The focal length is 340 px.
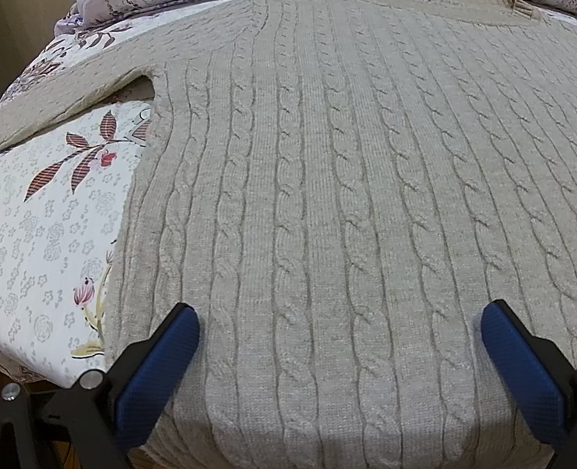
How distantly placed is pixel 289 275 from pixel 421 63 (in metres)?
0.168

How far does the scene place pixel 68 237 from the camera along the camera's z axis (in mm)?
156

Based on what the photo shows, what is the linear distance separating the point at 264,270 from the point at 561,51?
0.326 meters

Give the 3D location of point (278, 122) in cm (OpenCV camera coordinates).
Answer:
(-0.6, -5.8, 16.9)

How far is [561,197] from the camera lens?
118mm

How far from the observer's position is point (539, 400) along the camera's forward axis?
0.196 feet

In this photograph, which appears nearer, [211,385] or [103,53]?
[211,385]

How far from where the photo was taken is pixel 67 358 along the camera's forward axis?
0.118 m

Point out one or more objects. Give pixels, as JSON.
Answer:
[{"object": "floral bedsheet", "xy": [39, 229]}, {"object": "beige cable-knit sweater", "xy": [370, 185]}]

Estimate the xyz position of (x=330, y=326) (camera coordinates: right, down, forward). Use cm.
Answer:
(1.3, 3.0, 10.8)

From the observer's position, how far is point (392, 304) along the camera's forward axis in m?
0.108

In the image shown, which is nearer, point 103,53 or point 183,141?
point 183,141

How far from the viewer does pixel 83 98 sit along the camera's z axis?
0.702 feet

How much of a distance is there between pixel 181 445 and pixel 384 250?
103 millimetres

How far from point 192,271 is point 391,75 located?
0.161 meters

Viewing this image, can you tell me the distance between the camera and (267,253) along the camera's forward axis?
0.127 metres

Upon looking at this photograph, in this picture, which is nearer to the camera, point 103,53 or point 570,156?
point 570,156

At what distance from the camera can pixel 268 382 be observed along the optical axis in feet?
0.330
